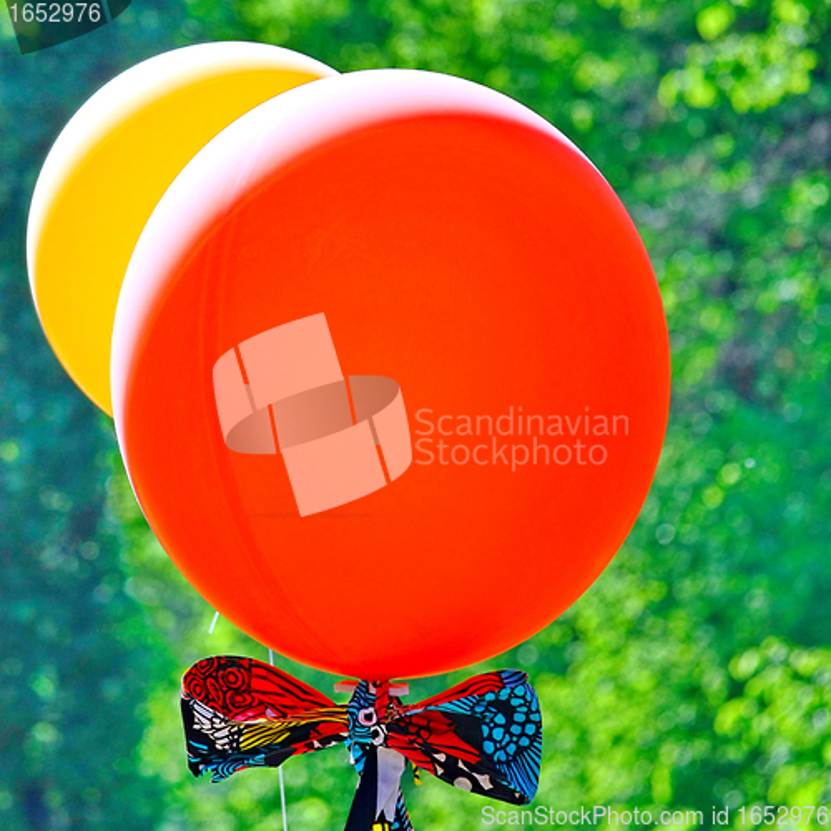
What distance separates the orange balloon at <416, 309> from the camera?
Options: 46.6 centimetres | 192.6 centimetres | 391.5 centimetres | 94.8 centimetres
192.6 centimetres
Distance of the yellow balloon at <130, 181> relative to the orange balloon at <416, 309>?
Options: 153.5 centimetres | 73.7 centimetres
73.7 centimetres
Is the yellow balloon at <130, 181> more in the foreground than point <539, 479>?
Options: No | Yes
No
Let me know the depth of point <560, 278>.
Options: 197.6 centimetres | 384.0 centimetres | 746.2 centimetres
197.6 centimetres
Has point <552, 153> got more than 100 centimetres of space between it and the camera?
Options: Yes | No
Yes
